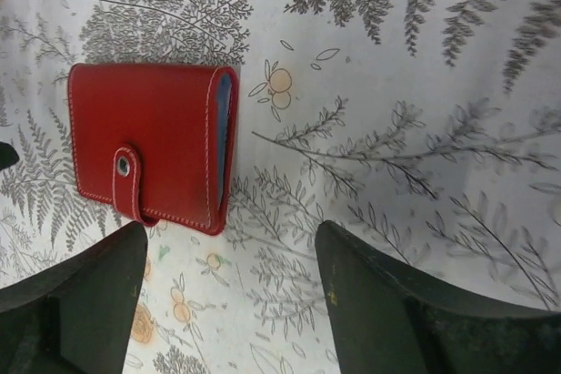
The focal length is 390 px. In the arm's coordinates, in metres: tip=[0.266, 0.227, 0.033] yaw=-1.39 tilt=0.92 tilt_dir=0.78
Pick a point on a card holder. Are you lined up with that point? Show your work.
Card holder: pixel (153, 112)
Going straight down, the gripper lands at: (272, 213)
Error right in the picture: about -0.052 m
Error up in the picture: about 0.044 m
Picture right, in the arm's axes = (cos(yaw), sin(yaw)) = (cos(-1.39), sin(-1.39)) = (0.180, -0.984)
Picture up, in the arm's axes = (-sin(yaw), cos(yaw)) = (0.984, 0.180)
Move = error right * picture right + error up * picture up = -0.052 * (0.180, -0.984) + 0.044 * (0.984, 0.180) = (0.034, 0.059) m
Goal = tip + move = (0.266, 0.227) + (0.034, 0.059) = (0.300, 0.286) m
Distance to move = sqrt(0.034^2 + 0.059^2) = 0.068 m
Lined up (within 0.02 m)? 0.068 >= 0.02, so no
